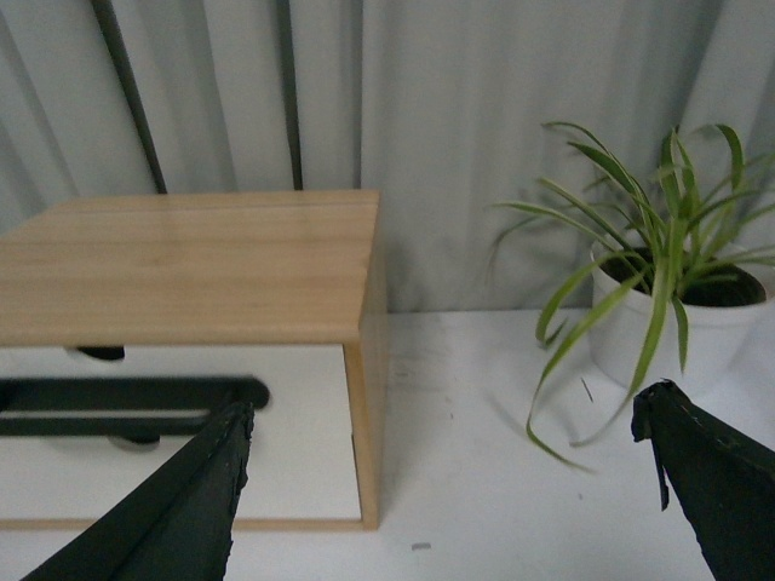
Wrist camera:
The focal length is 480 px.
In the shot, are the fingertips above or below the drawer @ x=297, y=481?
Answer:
above
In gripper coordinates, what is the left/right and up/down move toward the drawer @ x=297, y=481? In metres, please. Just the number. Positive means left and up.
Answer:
[+0.079, -0.241]
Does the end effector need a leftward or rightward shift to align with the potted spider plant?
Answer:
right
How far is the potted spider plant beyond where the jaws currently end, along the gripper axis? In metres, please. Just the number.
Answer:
0.318
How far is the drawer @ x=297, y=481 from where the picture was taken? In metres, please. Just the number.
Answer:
0.372
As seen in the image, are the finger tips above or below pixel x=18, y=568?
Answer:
above
